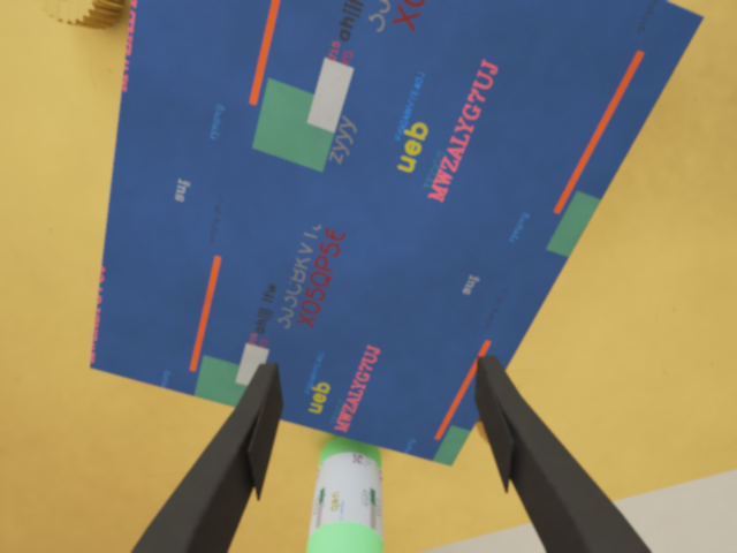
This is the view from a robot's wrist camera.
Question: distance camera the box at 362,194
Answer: around 212 millimeters

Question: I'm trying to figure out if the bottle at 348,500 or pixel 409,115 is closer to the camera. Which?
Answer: pixel 409,115

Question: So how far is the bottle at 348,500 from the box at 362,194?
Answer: around 172 millimeters

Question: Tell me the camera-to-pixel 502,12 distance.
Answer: around 182 millimeters

